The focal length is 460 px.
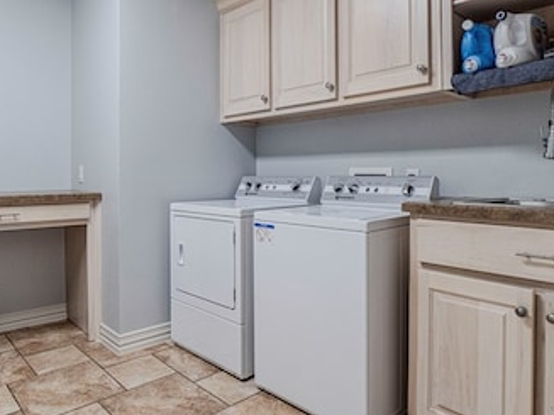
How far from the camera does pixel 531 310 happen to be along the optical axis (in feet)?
4.69

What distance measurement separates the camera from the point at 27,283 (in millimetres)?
2900

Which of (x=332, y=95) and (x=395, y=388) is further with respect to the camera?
(x=332, y=95)

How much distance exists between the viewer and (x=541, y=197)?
6.28 ft

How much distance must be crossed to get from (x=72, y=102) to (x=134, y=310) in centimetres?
146

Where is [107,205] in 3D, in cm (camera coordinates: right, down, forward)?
(-97, -2, 256)

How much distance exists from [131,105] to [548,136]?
1973 millimetres

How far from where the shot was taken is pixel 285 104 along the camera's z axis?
8.07 feet

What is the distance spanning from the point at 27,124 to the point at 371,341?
246cm

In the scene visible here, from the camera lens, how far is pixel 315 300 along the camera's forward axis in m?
1.84

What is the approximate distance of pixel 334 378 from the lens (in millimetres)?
1804

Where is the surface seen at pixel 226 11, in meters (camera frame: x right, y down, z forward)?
(-0.32, -1.24, 2.77)

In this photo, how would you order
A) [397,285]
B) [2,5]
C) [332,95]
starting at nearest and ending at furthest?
[397,285], [332,95], [2,5]

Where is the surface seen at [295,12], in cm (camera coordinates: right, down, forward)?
(9, -104, 237)

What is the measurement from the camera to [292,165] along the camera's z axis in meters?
2.88

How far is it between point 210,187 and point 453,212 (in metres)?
1.68

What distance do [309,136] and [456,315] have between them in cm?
148

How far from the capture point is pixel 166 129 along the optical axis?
2638 millimetres

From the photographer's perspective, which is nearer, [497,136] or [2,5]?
[497,136]

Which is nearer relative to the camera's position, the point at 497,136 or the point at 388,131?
the point at 497,136

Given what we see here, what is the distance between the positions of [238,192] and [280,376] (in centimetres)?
130

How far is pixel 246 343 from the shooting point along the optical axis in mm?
2255

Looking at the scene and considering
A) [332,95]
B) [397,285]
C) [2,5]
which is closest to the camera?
[397,285]
